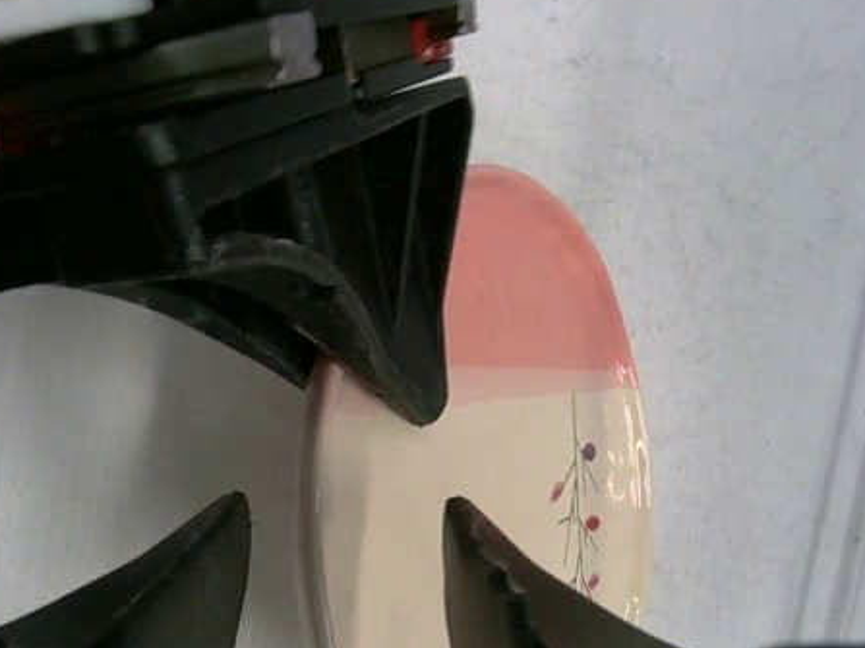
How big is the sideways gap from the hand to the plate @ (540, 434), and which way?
0.054m to the right
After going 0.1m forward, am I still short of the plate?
Nope
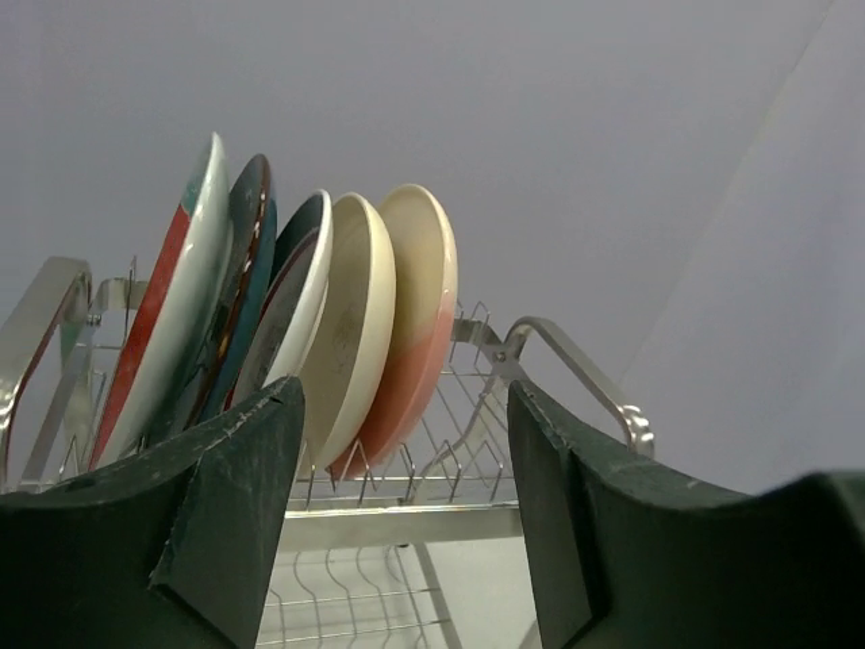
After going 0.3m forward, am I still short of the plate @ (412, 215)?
Nope
